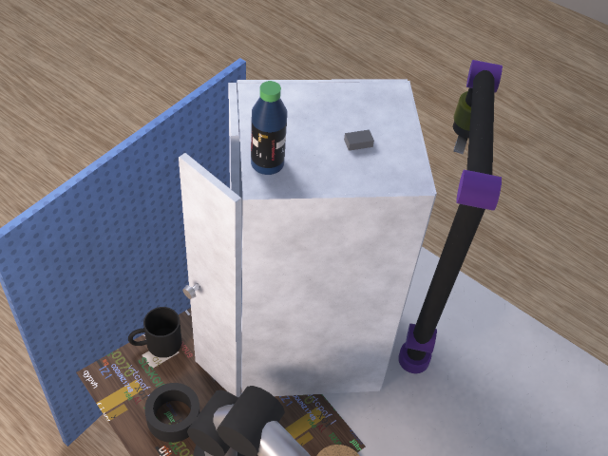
Of the mug at x=160, y=326 and the block at x=358, y=140, the shallower in depth is the block.
The vector from the bottle at x=268, y=130 to the block at x=358, y=140 has a length of 18 cm.
Seen from the camera, the bottle at x=268, y=130 lies at a depth of 121 cm.
In terms of distance to the camera, between point x=173, y=200 and point x=200, y=195 the larger belongs to point x=173, y=200.
